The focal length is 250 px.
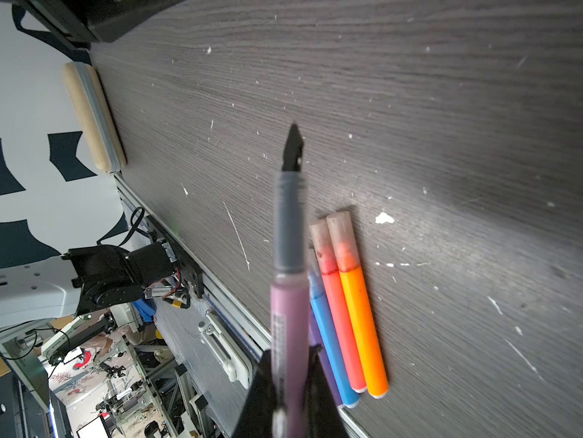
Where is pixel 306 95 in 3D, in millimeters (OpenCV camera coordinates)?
(9, -73, 156)

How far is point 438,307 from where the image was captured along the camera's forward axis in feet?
0.458

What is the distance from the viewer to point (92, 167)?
0.573 metres

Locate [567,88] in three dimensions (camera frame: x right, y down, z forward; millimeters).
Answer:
(94, -42, 85)

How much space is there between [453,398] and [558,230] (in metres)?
0.114

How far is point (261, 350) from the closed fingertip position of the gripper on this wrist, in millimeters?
258

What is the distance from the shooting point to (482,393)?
138mm

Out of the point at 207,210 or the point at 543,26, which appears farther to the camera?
the point at 207,210

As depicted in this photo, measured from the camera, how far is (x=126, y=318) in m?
1.150

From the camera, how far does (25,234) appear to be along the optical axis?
1.735 ft

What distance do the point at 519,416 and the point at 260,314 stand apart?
0.757 ft

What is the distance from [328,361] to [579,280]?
0.167 metres

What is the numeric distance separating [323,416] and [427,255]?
103 mm

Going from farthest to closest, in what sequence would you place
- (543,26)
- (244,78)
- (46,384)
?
(46,384) > (244,78) > (543,26)

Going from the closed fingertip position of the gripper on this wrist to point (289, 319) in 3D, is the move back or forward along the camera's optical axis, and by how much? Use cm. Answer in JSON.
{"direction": "back", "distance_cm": 2.4}

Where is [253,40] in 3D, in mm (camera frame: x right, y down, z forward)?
(-27, -116, 172)

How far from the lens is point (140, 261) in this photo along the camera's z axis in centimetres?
39.9

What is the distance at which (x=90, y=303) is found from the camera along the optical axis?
33.7cm

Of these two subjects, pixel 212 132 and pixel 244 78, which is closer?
pixel 244 78

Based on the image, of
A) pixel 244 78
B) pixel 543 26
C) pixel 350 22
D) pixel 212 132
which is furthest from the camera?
pixel 212 132

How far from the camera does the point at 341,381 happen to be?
204mm

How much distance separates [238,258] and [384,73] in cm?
23.2

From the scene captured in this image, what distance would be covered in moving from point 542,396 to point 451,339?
0.040 metres

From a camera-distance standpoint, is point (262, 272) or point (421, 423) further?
point (262, 272)

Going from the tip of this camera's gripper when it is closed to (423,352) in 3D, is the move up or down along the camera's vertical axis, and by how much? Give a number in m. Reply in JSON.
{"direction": "down", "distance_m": 0.029}

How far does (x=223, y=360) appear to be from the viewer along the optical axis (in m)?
0.354

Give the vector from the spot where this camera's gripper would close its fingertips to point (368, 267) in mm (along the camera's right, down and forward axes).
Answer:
(53, -20, 72)
